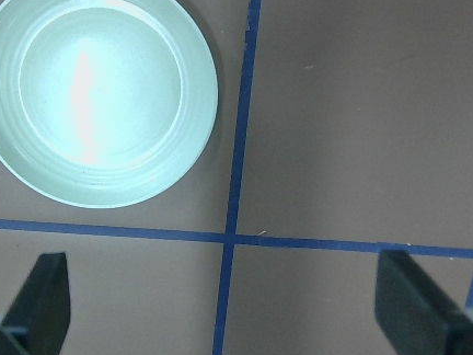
**Question:** What horizontal-and-vertical displacement aligns the gripper with the plate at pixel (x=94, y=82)? No need to be exact.
**Answer:** 0.09 meters to the left, 0.03 meters up

**Question:** How far must the jaws travel forward to reach the level of the plate? No need to be exact.
**Answer:** around 0.28 meters

